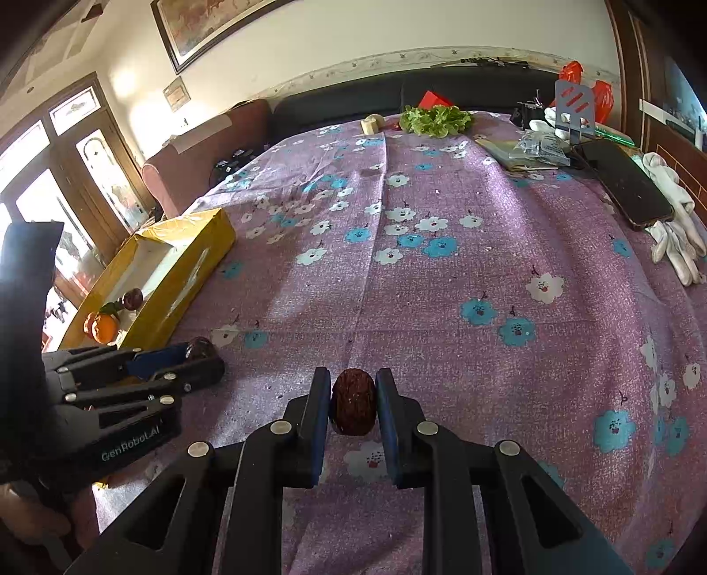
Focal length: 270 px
Q: Need the closer of the purple floral cloth near 442,287 and the brown rough-skinned fruit near 354,402 to the camera. Reply in plain English.
A: Of the two, the purple floral cloth near 442,287 and the brown rough-skinned fruit near 354,402, the one nearest the camera is the brown rough-skinned fruit.
Q: Tell me the distance from the viewpoint to the spot at pixel 377,450. Reply in plain English.
A: Judging by eye, the spot at pixel 377,450 is 0.116 m from the camera.
Q: i need the depth for the spot at pixel 421,425
Reply in plain English.
A: From the viewpoint of this photo, the spot at pixel 421,425 is 0.075 m away.
Q: What's the camera depth reading for the spot at pixel 278,93? Reply in plain English.
A: Judging by eye, the spot at pixel 278,93 is 1.391 m from the camera.
Q: Estimate how far from the lens the spot at pixel 237,289 is. Reply in plain English.
A: The camera sees the spot at pixel 237,289 at a depth of 0.229 m.
Q: How much farther away does the spot at pixel 452,93 sit than the spot at pixel 209,295? Reply in plain English.
A: Measured from the camera, the spot at pixel 452,93 sits behind the spot at pixel 209,295 by 0.705 m.
Q: How far is it from the purple floral cloth near 442,287 over to the brown rough-skinned fruit near 354,402? Reply in plain English.
A: Measured point to point, the purple floral cloth near 442,287 and the brown rough-skinned fruit near 354,402 are 0.104 m apart.
Q: For this image, is the spot at pixel 496,356 less than 0.08 m away from the camera? Yes or no?
A: No
